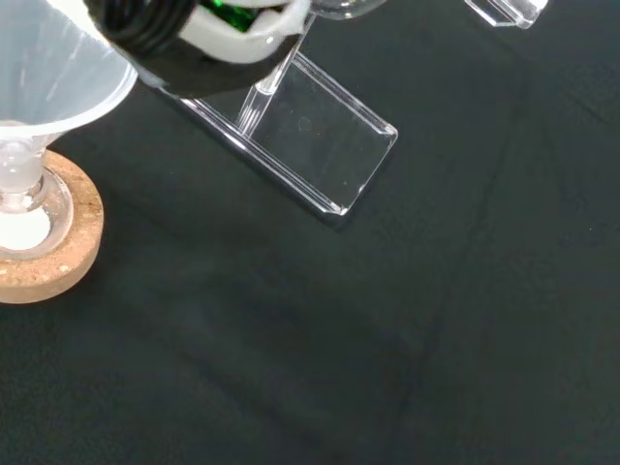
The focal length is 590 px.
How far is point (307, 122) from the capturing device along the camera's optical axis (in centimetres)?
42.4

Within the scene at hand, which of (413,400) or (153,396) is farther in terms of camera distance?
(413,400)

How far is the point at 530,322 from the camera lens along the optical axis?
17.08 inches

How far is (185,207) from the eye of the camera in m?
0.362

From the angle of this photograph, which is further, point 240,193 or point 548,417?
point 548,417

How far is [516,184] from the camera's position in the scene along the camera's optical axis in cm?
48.5

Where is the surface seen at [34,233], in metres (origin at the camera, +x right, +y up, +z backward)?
(-0.135, 0.000, -0.289)

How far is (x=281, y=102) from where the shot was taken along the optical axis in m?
0.422

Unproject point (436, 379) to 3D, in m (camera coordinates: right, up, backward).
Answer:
(0.080, -0.094, -0.384)

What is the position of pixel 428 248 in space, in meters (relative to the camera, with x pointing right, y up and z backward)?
(0.083, -0.011, -0.424)

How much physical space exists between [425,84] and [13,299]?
345 millimetres

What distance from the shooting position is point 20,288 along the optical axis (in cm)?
28.9

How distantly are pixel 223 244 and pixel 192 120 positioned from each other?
0.289 ft

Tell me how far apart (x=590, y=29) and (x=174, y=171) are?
1.587ft

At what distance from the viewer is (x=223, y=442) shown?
1.043 feet

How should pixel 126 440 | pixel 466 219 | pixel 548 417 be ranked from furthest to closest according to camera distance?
pixel 466 219
pixel 548 417
pixel 126 440

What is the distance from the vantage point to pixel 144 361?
318 millimetres

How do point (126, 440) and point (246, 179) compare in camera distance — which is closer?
point (126, 440)

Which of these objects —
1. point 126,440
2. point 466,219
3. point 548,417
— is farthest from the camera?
point 466,219

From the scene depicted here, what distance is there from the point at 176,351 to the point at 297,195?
0.433ft

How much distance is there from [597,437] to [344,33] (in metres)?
0.353

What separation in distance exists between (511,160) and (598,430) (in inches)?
8.51

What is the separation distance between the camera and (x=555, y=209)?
492 millimetres
